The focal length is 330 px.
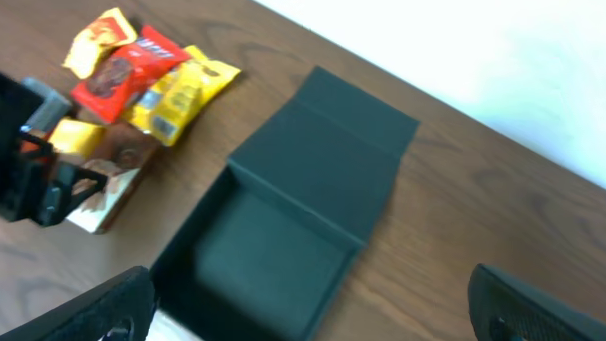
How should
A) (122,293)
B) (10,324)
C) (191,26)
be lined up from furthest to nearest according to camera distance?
1. (191,26)
2. (10,324)
3. (122,293)

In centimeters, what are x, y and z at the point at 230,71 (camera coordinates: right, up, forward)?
(-11.6, 15.9, 52.1)

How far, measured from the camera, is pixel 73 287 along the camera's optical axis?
42.7 centimetres

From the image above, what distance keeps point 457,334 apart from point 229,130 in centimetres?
43.8

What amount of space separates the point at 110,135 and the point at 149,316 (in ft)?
1.47

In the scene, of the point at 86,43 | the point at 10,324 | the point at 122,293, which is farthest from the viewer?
the point at 86,43

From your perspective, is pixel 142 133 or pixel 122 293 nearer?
pixel 122 293

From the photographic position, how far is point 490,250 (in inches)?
18.56

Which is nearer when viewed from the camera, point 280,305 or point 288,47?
point 280,305

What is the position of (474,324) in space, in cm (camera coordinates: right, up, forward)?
(5.0, -4.5, 9.3)

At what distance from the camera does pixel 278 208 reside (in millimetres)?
461

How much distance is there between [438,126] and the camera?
21.03 inches

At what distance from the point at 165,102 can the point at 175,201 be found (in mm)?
149

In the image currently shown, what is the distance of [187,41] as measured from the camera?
563 mm

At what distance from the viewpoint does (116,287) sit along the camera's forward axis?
3.11 inches

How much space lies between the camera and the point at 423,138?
52.6 centimetres

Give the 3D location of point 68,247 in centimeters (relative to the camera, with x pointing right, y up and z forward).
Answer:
(-32.1, -10.6, 44.3)

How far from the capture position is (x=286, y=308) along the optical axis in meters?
0.43

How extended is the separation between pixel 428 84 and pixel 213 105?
36.0 cm

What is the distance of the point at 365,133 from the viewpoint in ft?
1.71

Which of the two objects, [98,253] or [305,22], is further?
[305,22]

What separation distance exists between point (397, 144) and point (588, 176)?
31.7 centimetres

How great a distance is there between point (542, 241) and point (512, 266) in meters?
0.07
